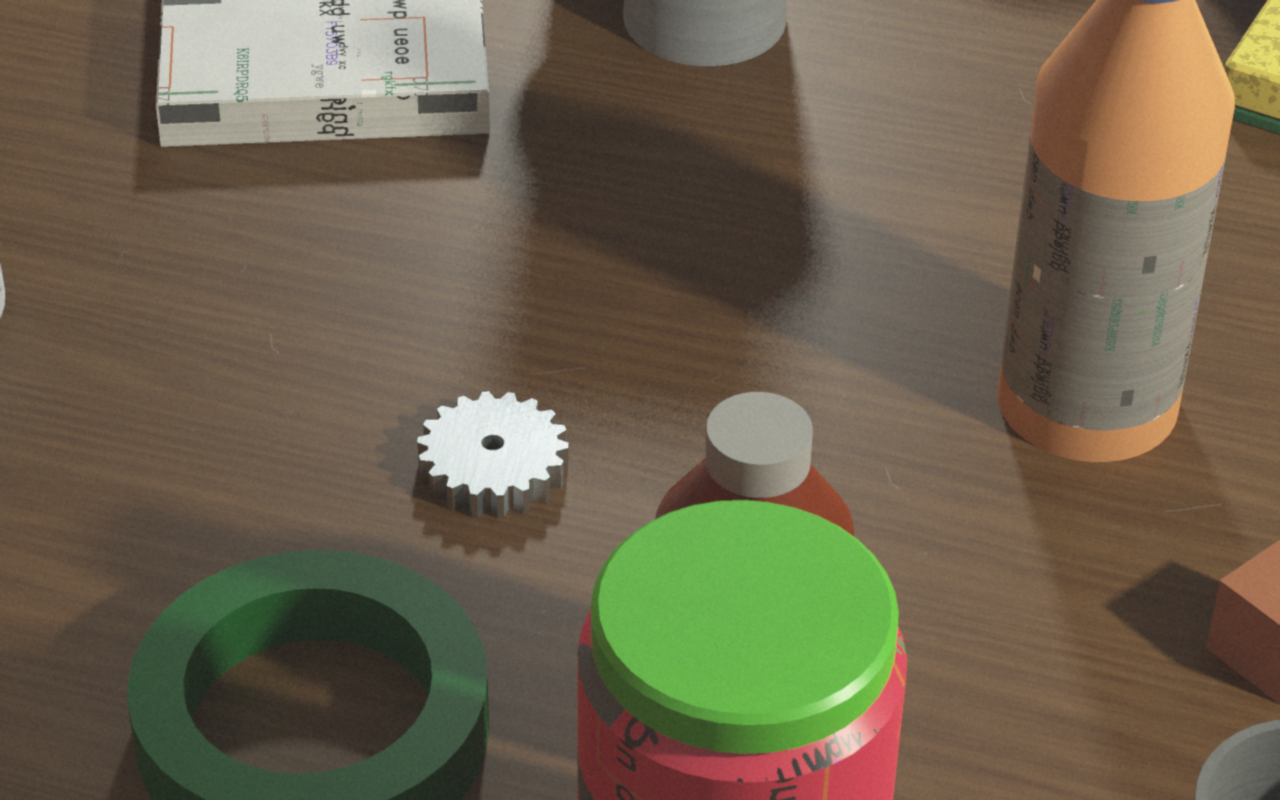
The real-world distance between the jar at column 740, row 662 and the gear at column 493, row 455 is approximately 10.3 inches.
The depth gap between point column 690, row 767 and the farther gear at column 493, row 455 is 9.7 inches.
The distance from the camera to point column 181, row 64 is 45.8 inches.
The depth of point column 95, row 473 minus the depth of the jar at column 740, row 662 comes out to 10.0 inches.
